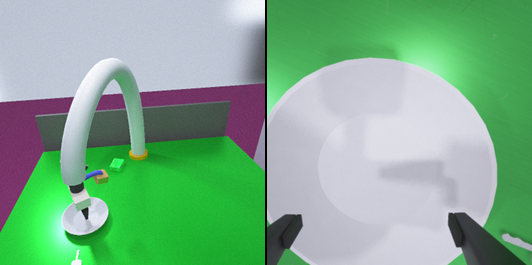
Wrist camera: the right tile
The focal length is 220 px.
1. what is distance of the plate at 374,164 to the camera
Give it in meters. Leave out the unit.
0.16
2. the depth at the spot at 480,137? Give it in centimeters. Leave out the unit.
13
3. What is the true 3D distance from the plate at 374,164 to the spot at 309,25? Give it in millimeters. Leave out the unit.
102
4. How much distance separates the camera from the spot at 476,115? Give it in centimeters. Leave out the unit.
13
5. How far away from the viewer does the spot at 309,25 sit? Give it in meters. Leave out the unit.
0.14
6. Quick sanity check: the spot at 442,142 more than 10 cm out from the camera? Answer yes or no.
Yes.
